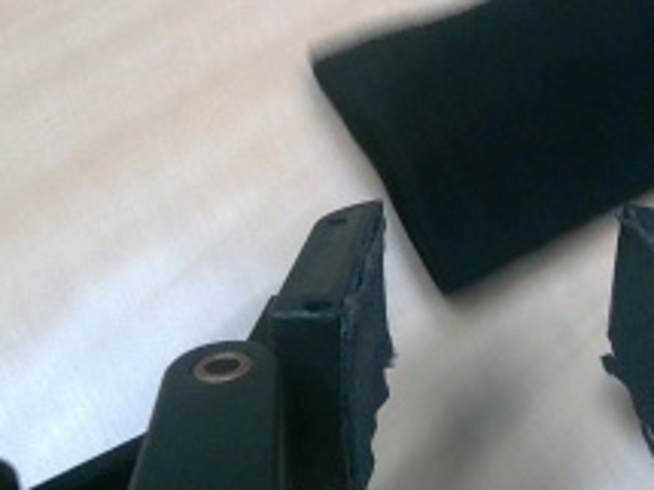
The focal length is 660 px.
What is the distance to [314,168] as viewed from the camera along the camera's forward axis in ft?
0.52

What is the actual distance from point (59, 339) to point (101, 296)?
0.038 feet

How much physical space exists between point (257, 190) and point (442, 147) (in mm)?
45

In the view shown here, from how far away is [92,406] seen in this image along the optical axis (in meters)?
0.14

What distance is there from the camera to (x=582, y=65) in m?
0.16

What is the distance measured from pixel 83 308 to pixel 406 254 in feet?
0.23

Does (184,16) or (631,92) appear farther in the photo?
(184,16)

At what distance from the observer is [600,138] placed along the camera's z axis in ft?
0.51

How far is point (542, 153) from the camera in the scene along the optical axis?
15.3cm

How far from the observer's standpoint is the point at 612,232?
14.4 cm

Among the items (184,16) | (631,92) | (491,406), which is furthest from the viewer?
(184,16)

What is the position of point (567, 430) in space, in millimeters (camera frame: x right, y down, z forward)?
(48, 37, 127)

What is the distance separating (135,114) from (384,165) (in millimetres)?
63

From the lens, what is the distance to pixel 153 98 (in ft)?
0.57

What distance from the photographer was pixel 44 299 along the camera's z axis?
153 mm

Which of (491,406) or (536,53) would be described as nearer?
(491,406)

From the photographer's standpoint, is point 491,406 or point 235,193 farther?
point 235,193

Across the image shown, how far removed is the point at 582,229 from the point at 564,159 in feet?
0.06

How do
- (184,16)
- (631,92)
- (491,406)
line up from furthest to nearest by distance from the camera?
1. (184,16)
2. (631,92)
3. (491,406)

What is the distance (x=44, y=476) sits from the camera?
0.447ft

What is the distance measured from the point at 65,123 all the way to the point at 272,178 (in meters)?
0.05

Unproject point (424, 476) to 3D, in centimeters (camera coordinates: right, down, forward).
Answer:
(1.9, 4.5, 12.7)

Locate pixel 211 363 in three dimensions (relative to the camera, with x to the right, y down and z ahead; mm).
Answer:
(-12, 12, 73)
